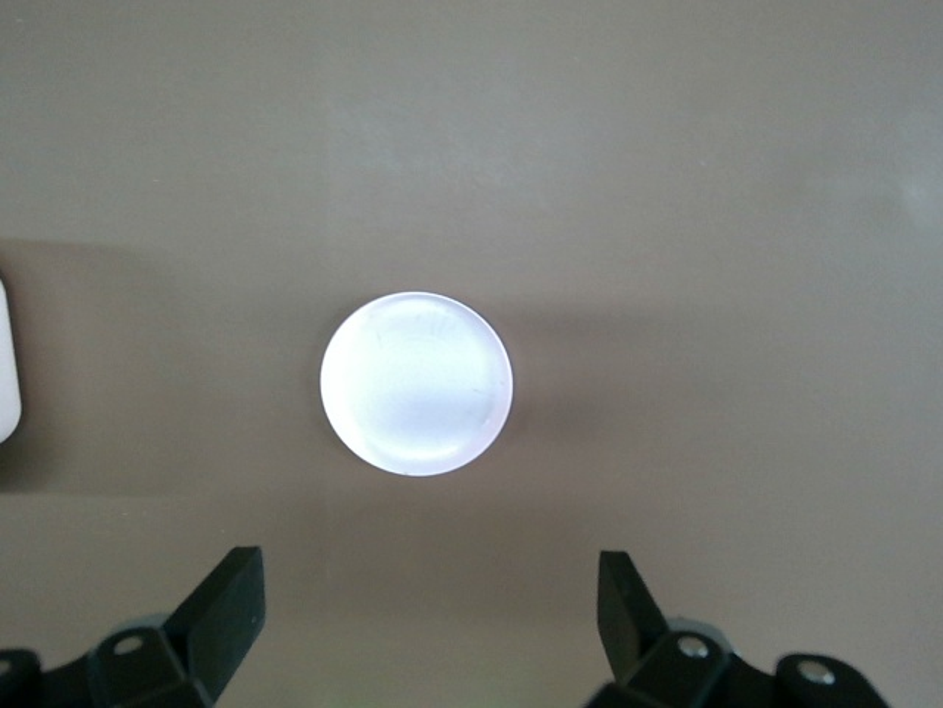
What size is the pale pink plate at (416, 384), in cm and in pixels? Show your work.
Actual span ≈ 18.8 cm
Opposite edges: (320, 384), (513, 384)
Span in the image = 513 − 320 = 193 px
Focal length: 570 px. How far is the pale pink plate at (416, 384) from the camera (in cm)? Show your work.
Distance from the camera = focal length × actual span ÷ span in the image = 570 × 18.8 ÷ 193 = 55.5 cm
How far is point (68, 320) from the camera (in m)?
0.552
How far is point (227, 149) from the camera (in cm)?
51.9
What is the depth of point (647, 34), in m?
0.502
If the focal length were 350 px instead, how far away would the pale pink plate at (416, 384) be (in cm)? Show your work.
Distance from the camera = focal length × actual span ÷ span in the image = 350 × 18.8 ÷ 193 = 34.1 cm
